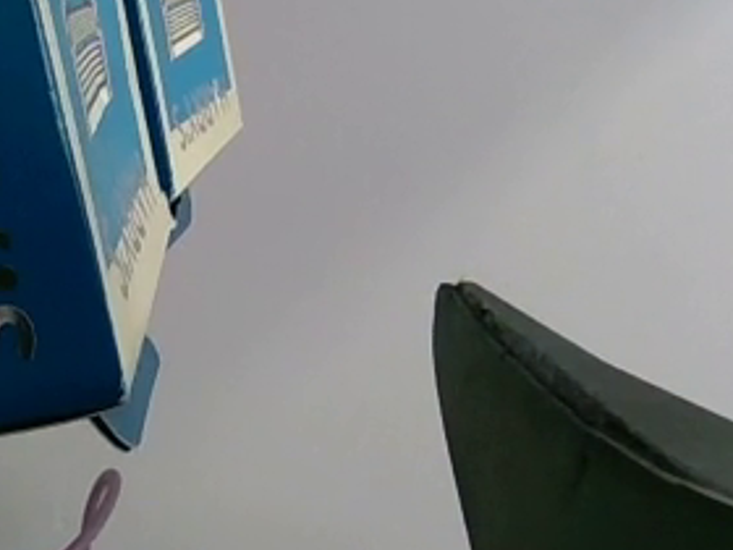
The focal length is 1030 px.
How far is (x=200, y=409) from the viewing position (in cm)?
84.0

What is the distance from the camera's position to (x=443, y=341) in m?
0.150

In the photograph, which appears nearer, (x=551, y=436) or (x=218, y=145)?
(x=551, y=436)

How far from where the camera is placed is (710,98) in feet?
2.483

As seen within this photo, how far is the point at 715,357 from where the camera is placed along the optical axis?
821 mm

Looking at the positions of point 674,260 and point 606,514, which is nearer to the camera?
point 606,514

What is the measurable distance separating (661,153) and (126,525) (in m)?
0.521

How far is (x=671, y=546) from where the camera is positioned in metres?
0.082

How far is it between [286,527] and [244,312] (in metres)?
0.192

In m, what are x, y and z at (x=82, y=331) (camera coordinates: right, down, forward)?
(-0.035, 0.007, 0.125)

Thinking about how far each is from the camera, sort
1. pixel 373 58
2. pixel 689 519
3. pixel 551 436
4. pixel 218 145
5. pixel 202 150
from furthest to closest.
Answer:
pixel 373 58
pixel 218 145
pixel 202 150
pixel 551 436
pixel 689 519

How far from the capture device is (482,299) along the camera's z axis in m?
0.139

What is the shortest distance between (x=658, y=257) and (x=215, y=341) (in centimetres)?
33.7

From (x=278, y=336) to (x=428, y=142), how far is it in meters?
0.191

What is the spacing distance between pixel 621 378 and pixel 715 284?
727mm

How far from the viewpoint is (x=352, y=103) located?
75.3cm

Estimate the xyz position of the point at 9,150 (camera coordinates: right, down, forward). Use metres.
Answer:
(-0.043, -0.015, 0.119)

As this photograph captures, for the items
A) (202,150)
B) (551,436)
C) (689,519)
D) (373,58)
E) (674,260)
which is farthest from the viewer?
(674,260)

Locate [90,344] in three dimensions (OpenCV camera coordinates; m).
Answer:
(-0.034, 0.009, 0.125)

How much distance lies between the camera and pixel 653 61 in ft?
2.451

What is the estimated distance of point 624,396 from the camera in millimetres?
106

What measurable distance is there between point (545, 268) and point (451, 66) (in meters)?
0.167

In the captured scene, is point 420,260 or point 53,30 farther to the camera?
point 420,260
